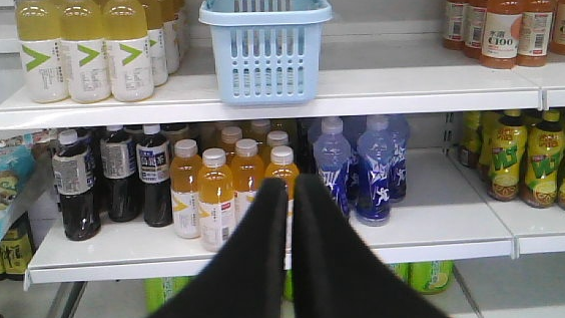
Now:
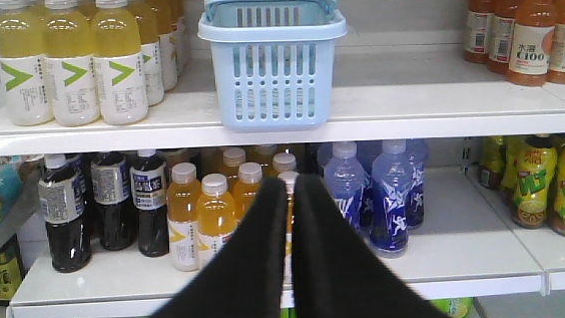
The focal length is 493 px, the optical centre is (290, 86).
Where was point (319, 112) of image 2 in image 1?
[307, 89]
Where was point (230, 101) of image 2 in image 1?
[228, 79]
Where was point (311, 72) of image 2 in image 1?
[300, 53]
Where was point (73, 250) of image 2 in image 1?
[84, 220]
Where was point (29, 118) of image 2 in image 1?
[47, 96]
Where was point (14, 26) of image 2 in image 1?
[34, 13]
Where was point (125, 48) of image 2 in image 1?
[134, 32]
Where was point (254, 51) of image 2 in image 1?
[250, 34]
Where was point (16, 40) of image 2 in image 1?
[36, 25]
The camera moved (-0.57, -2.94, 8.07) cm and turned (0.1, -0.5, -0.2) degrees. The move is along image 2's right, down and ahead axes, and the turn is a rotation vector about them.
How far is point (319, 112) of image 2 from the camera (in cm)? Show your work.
Same point in image 1: (307, 89)
Lens distortion: small
With the camera's turn undone = (307, 89) rotated by (-0.1, 0.5, 0.2) degrees = (311, 90)
Parallax in y = 90 - 112 = -22 px
Pixels from centre = 90 - 86 = 4 px
Depth = (focal length * move down - pixels from centre * move ahead) / parallax = (493 * (-2.94) - 4 * 8.07) / (-22) = (-1449.42 - 32.28) / (-22) = -1481.7 / (-22) = 67.4 cm
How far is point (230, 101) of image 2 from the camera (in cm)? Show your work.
Same point in image 1: (228, 79)
Lens distortion: small
With the camera's turn undone = (228, 79) rotated by (-0.1, 0.5, 0.2) degrees = (232, 80)
Parallax in y = 80 - 101 = -21 px
Pixels from centre = 80 - 86 = -6 px
Depth = (focal length * move down - pixels from centre * move ahead) / parallax = (493 * (-2.94) - (-6) * 8.07) / (-21) = (-1449.42 - (-48.42)) / (-21) = -1401 / (-21) = 66.7 cm
